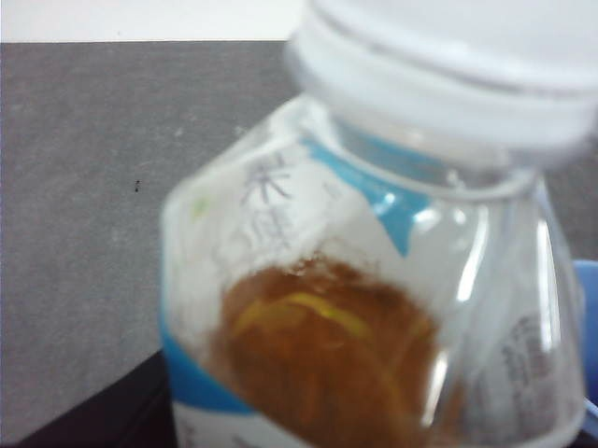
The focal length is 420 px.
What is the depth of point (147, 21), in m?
0.56
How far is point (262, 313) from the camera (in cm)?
17.6
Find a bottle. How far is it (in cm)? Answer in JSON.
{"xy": [405, 274], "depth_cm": 24.6}
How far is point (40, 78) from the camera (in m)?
0.52
